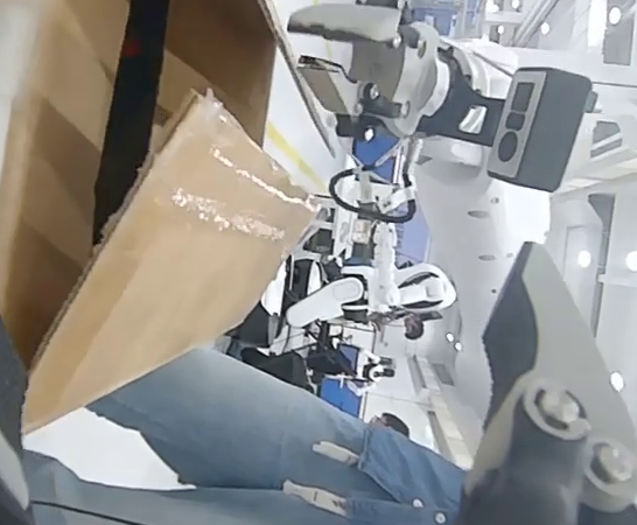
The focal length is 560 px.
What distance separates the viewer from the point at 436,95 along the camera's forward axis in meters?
0.385

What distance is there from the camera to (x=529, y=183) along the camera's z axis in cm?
33.0

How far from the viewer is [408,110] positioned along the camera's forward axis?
367 mm

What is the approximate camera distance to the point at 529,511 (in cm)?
7.3

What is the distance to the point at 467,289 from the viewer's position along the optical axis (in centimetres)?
53.6

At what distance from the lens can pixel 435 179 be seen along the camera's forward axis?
482mm

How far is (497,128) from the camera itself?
1.232 feet

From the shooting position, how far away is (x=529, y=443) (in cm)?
7.7
